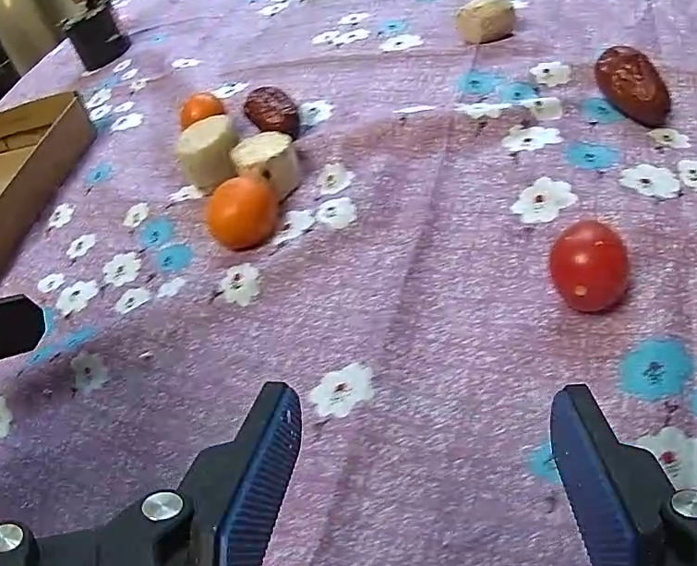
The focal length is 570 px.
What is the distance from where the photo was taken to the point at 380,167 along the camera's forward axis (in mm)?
267

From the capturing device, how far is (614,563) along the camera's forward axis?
0.071m

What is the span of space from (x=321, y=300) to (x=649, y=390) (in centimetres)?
12.9

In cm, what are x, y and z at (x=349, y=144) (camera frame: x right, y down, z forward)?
(0.0, -6.9, 27.9)

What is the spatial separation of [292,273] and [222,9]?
0.369 m

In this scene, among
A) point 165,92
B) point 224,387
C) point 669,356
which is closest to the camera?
point 669,356

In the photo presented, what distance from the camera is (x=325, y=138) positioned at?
0.287 m

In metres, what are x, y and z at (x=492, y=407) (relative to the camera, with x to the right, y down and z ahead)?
(0.047, 0.041, 0.180)

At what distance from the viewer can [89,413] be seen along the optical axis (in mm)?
227

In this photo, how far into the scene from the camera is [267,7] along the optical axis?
0.461m

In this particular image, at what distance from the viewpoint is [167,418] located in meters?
0.214

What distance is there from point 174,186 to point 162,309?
9.5 centimetres

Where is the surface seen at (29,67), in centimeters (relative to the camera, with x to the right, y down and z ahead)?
(-120.9, -75.9, 175.7)

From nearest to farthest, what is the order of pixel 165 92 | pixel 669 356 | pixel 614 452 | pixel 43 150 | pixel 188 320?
pixel 614 452 → pixel 669 356 → pixel 188 320 → pixel 43 150 → pixel 165 92

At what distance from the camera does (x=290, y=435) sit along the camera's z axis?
0.114 metres

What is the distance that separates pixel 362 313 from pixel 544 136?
12.4 centimetres

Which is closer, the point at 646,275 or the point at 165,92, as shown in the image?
the point at 646,275

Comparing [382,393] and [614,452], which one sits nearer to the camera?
[614,452]

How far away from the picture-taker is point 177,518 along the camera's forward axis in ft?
0.254

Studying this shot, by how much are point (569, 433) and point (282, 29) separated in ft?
1.319

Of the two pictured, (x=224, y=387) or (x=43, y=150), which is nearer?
(x=224, y=387)

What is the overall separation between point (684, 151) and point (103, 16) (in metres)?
0.509

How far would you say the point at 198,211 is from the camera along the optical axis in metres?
0.288
